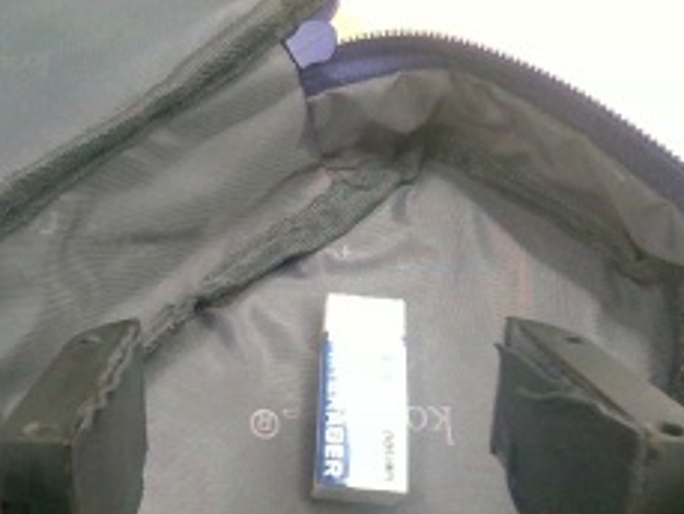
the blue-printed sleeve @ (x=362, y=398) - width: 1.8 centimetres
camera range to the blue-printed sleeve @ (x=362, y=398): 13.3 centimetres
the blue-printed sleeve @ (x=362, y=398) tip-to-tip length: 4.4 centimetres
